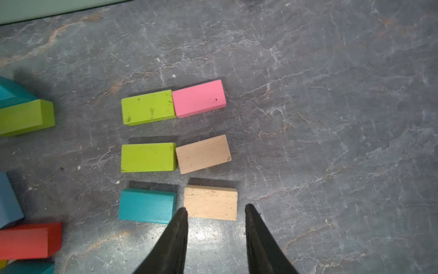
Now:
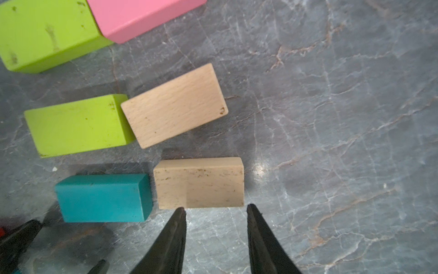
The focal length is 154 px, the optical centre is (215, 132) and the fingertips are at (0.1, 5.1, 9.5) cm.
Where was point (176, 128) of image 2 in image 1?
[202, 164]
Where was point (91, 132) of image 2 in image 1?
[156, 160]
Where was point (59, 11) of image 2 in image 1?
[159, 103]
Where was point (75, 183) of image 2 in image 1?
[135, 191]
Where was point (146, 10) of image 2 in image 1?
[198, 108]
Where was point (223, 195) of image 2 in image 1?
[224, 210]
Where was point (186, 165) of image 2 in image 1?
[204, 188]
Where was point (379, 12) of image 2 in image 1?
[307, 121]
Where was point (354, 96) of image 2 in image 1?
[300, 161]
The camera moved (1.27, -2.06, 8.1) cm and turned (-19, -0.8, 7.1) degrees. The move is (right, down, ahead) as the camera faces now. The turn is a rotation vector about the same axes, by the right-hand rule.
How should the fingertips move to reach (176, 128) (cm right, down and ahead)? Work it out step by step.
In image 1: (202, 164)
Lens distortion: small
Corrected for the turn = (202, 164) rotated by (19, 0.8, -7.1) degrees = (205, 114)
Parallax in x = 205 - 176 = 29 px
Pixels from centre = 205 - 215 = -10 px
Depth = (focal length * move right - pixels from centre * move ahead) / parallax = (154 * 1.27 - (-10) * 8.1) / 29 = (195.58 - (-81)) / 29 = 276.58 / 29 = 9.5 cm
Right of the camera = (x - centre x) * depth / focal length = (176 - 215) * 9.5 / 154 = -2.4 cm
Down from the camera = (y - centre y) * depth / focal length = (128 - 132) * 9.5 / 154 = -0.2 cm
Offset = (right, down, depth) - fingertips = (-2.4, -0.2, 9.5) - (0.1, 5.1, 9.5) = (-2.5, -5.3, 0.0) cm
Between the fingers? no
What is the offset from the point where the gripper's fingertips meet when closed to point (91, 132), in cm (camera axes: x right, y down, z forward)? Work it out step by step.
In image 1: (156, 160)
Lens distortion: small
Corrected for the turn = (156, 160) rotated by (19, 0.8, -7.1) degrees = (160, 115)
Parallax in x = 160 - 91 = 69 px
Pixels from centre = 160 - 215 = -55 px
Depth = (focal length * move right - pixels from centre * move ahead) / parallax = (154 * 1.27 - (-55) * 8.1) / 69 = (195.58 - (-445.5)) / 69 = 641.08 / 69 = 9.3 cm
Right of the camera = (x - centre x) * depth / focal length = (91 - 215) * 9.3 / 154 = -7.5 cm
Down from the camera = (y - centre y) * depth / focal length = (132 - 132) * 9.3 / 154 = 0.0 cm
Offset = (right, down, depth) - fingertips = (-7.5, 0.0, 9.3) - (0.1, 5.1, 9.5) = (-7.6, -5.1, -0.2) cm
Between the fingers? no
